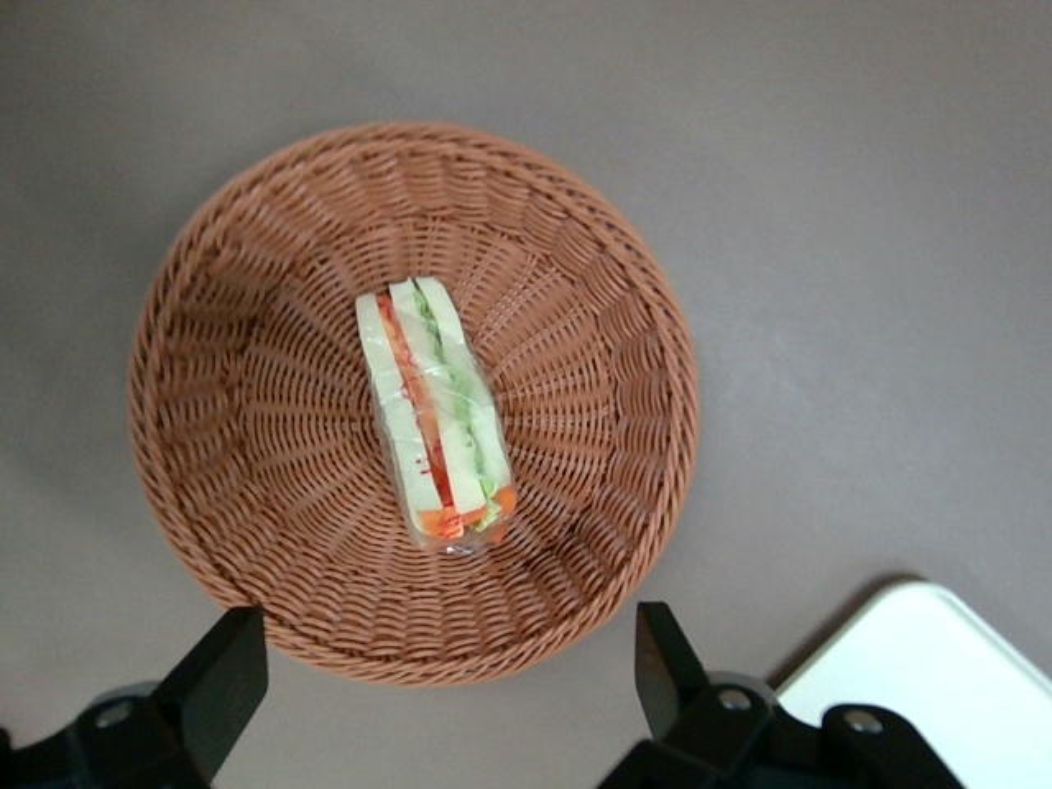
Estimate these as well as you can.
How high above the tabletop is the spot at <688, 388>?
2.1 in
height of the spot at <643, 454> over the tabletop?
1.3 in
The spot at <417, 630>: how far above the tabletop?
1.4 in
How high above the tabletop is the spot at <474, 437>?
4.2 in
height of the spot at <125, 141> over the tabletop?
0.0 in
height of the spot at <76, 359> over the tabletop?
0.0 in
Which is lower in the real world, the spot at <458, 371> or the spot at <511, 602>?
The spot at <511, 602>
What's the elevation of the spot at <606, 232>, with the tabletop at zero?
2.1 in
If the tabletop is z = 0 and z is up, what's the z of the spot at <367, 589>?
0.7 in
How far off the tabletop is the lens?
14.6 in
